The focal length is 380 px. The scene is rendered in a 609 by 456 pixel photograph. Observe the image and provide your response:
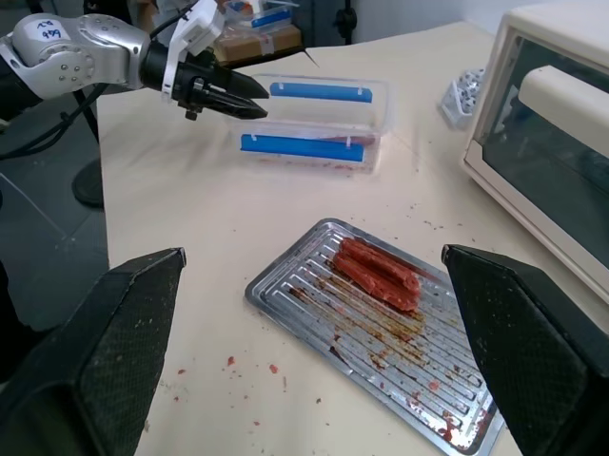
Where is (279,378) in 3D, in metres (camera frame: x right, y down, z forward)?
(-0.014, 0.120, 0.300)

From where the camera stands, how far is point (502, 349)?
7.4 centimetres

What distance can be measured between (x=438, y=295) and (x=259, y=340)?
16.2 centimetres

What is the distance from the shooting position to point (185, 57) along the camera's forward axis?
381 millimetres

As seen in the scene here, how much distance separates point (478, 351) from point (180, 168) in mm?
471

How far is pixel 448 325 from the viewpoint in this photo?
12.28 inches

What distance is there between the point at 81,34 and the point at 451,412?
1.500 feet

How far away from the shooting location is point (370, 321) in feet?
1.05

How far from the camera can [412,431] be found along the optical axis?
0.863 feet

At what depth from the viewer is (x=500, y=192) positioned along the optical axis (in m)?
0.39

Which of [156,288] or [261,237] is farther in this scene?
[261,237]

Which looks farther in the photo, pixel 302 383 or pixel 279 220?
pixel 279 220

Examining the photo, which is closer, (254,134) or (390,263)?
(390,263)

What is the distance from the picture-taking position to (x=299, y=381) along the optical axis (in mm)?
298

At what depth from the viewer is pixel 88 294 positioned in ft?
0.22

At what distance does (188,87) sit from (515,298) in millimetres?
387

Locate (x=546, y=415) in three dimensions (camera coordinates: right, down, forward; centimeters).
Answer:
(4.2, 3.1, 6.2)

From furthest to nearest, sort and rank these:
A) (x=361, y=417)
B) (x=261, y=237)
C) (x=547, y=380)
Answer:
1. (x=261, y=237)
2. (x=361, y=417)
3. (x=547, y=380)

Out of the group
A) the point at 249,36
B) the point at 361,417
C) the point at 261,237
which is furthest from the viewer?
the point at 249,36

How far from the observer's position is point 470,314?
3.46 inches

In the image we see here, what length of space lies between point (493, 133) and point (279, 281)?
0.869 ft

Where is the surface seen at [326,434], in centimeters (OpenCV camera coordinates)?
(2.2, 14.9, 27.0)

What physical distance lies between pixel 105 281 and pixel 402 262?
12.40 inches
